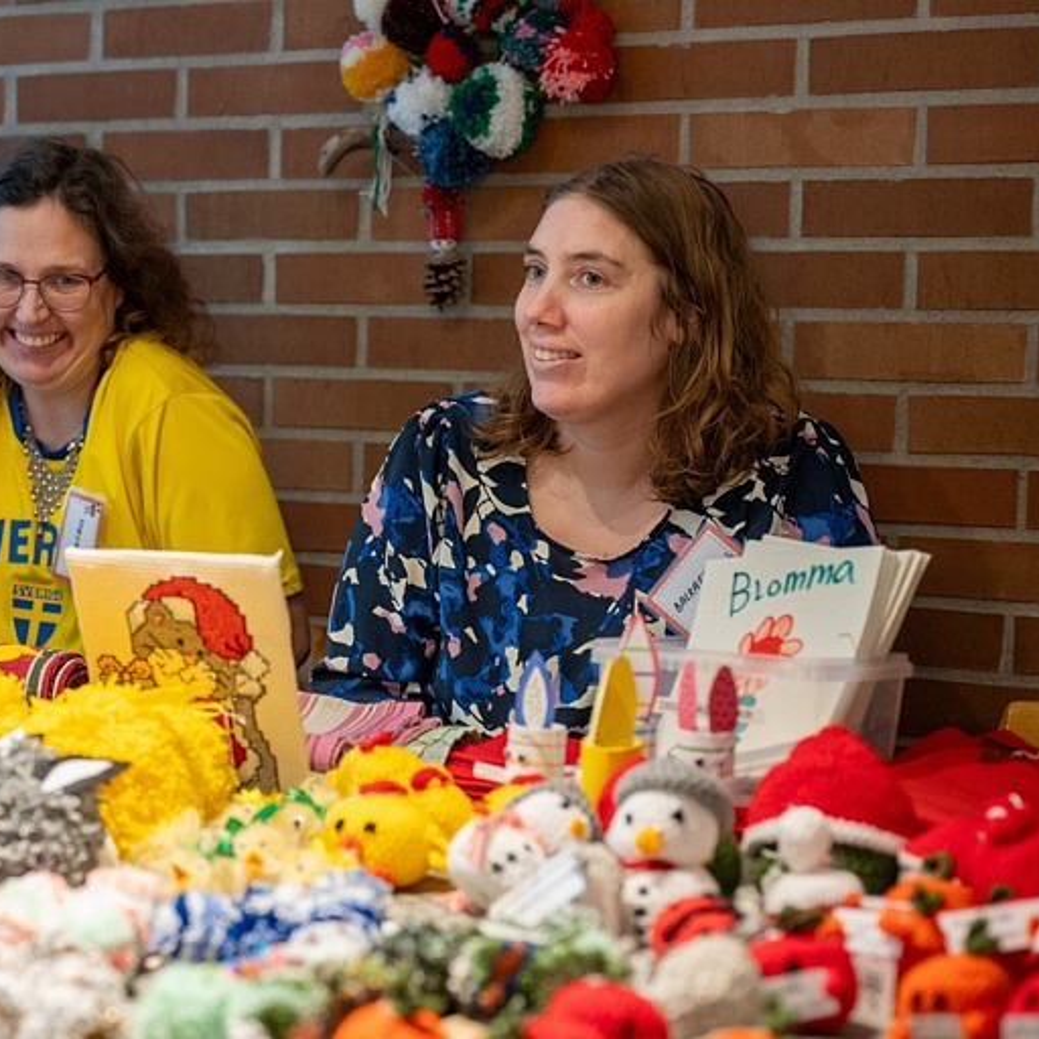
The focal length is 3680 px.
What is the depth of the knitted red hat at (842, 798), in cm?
327.6
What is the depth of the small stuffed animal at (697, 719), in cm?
332.9
